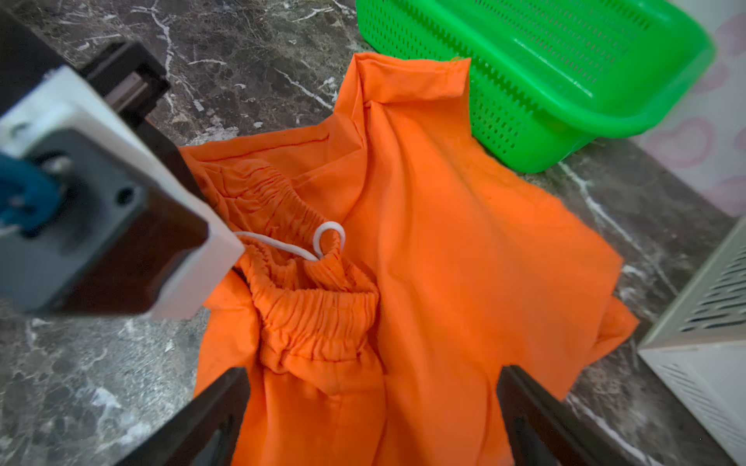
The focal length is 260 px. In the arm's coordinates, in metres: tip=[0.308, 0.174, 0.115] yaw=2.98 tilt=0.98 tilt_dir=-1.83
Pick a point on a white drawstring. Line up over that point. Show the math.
White drawstring: at (330, 225)
Where the gripper would land: (354, 385)
Error right in the image ≈ -0.024 m
Error up in the image ≈ 0.103 m
Image right, in the arm's axes = (cos(yaw), sin(yaw)) = (cos(2.98), sin(2.98)) = (-0.987, 0.161)
Image up, in the arm's axes = (-sin(yaw), cos(yaw)) = (-0.161, -0.987)
Move = error right × image right + error up × image up = -0.024 × (-0.987, 0.161) + 0.103 × (-0.161, -0.987) = (0.007, -0.106) m
Goal = tip + move = (0.308, 0.174) + (0.007, -0.106) = (0.315, 0.068) m
Distance to move = √(0.007² + (-0.106)²) = 0.106 m
Already lined up (within 0.02 m)? 0.106 ≥ 0.02, so no
